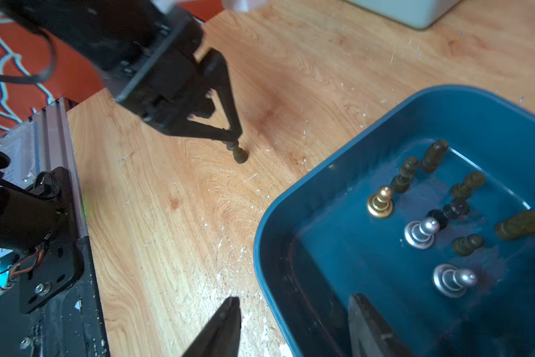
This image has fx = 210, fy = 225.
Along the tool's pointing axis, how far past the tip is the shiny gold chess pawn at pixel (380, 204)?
12.1 cm
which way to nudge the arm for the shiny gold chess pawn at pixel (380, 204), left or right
right
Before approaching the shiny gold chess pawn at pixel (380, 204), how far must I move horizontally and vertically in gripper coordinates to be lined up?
8.5 cm to the right and 2.4 cm down
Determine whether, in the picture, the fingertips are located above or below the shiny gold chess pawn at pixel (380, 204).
below
